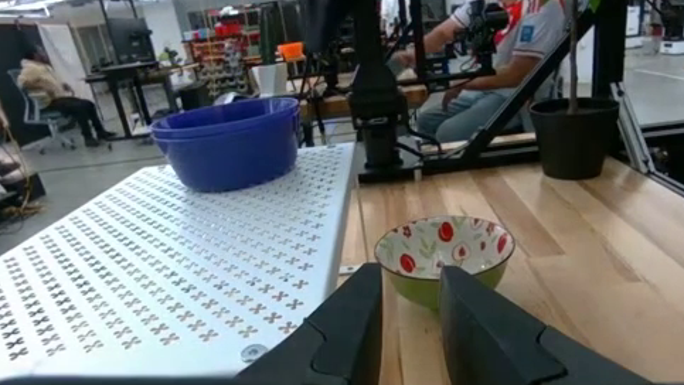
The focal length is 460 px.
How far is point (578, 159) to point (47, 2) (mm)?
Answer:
4806 mm
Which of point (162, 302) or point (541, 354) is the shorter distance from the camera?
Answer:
point (541, 354)
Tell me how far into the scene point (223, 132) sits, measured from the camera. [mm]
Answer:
373 mm
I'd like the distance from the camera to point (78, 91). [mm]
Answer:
4270 mm
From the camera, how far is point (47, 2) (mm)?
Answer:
4151 mm
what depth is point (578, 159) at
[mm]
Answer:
597 mm
